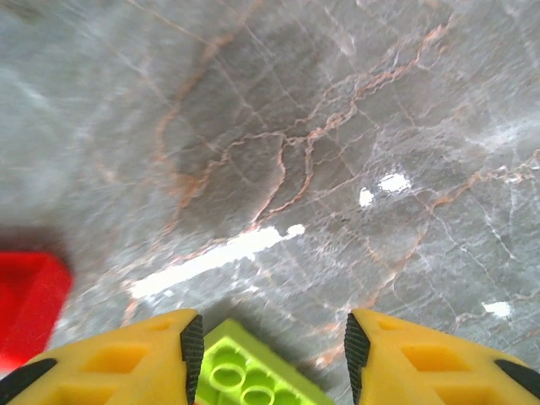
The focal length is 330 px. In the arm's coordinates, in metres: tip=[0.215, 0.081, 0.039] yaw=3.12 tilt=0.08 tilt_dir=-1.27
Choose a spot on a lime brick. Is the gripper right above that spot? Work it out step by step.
Lime brick: at (253, 375)
Where the gripper would land: (276, 268)
Gap right in the picture ≈ -0.009 m
Gap up in the picture ≈ -0.043 m
Picture right, in the arm's axes = (cos(yaw), sin(yaw)) = (cos(3.12), sin(3.12)) = (-1.000, 0.022)
Picture up, in the arm's axes = (-sin(yaw), cos(yaw)) = (-0.022, -1.000)
Move = gap right * picture right + gap up * picture up = -0.009 * (-1.000, 0.022) + (-0.043) * (-0.022, -1.000) = (0.010, 0.043) m
New position = tip + move = (0.215, 0.081) + (0.010, 0.043) = (0.225, 0.124) m
Length of the move = sqrt(0.010^2 + 0.043^2) = 0.044 m
Lined up (within 0.02 m)? 0.044 >= 0.02, so no
